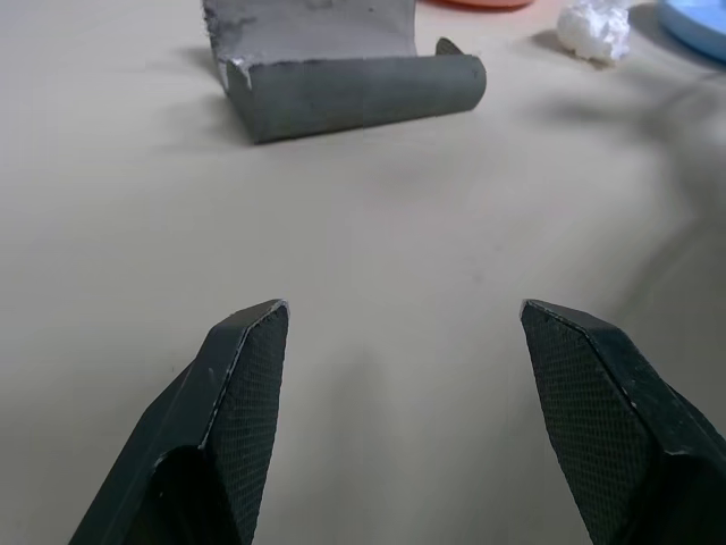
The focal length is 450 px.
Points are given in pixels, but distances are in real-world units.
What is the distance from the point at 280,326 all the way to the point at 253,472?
3.4cm

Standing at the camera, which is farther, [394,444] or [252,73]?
[252,73]

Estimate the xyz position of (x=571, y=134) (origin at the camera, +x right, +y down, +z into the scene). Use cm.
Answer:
(13.8, -9.3, 29.4)

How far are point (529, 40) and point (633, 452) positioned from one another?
0.415 metres

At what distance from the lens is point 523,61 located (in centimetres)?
36.1

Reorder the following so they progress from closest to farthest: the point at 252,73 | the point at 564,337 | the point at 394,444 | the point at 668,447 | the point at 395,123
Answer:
the point at 668,447
the point at 564,337
the point at 394,444
the point at 252,73
the point at 395,123

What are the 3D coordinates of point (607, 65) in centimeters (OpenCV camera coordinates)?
(20.6, -17.6, 37.3)

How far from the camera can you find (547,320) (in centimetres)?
9.1

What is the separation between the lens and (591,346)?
0.072 m

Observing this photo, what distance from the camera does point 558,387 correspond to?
8.5 centimetres

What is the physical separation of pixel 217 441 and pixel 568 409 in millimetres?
60

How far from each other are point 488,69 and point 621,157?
123mm

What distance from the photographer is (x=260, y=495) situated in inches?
2.95

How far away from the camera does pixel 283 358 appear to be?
99mm

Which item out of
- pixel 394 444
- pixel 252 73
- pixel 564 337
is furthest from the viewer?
pixel 252 73

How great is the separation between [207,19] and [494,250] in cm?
22.1

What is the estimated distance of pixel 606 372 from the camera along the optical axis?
0.221 ft

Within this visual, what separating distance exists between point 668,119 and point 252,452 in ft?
1.231

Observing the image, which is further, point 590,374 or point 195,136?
point 195,136

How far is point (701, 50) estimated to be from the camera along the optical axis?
40.6cm

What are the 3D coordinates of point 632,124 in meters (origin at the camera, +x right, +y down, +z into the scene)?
(0.189, -0.106, 0.312)

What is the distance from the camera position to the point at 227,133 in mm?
248

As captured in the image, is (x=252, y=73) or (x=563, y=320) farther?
(x=252, y=73)
